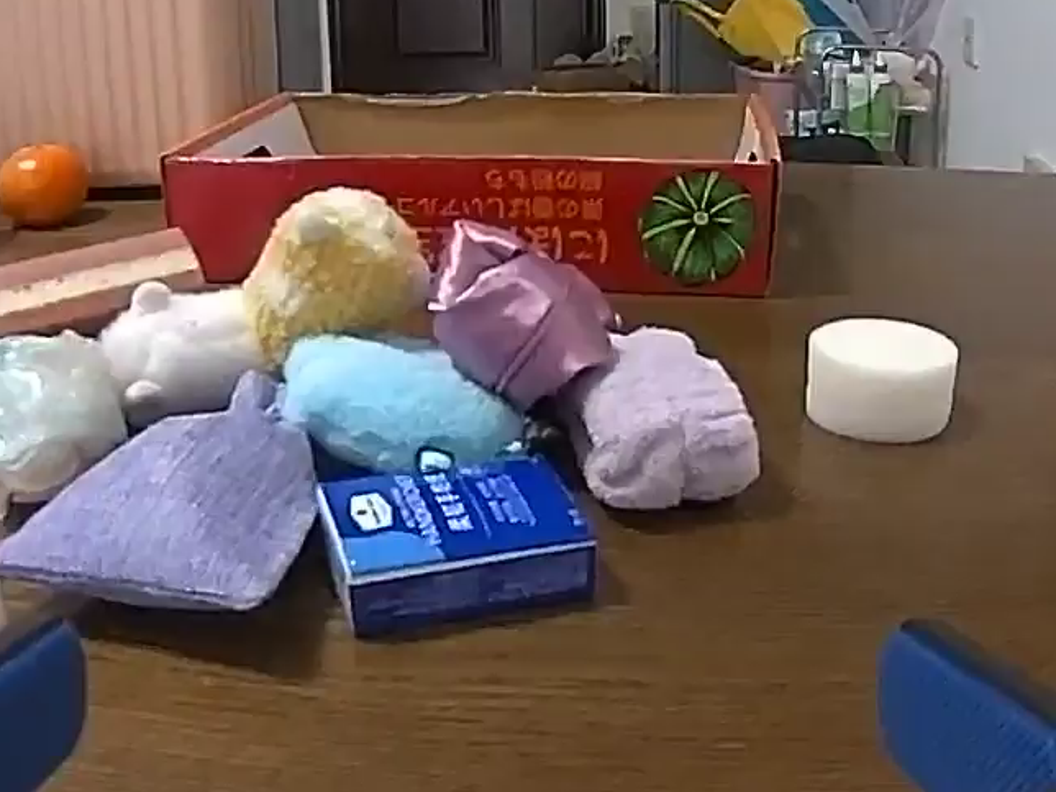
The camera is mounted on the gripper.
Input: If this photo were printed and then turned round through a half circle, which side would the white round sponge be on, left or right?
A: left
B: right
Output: A
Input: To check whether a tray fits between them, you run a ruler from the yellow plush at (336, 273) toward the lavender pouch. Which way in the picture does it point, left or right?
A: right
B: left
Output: B
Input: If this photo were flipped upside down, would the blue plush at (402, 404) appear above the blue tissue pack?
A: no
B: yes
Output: A
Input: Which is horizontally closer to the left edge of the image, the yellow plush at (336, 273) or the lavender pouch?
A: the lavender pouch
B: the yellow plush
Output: A
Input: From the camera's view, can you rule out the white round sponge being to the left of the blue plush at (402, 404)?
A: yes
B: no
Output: A
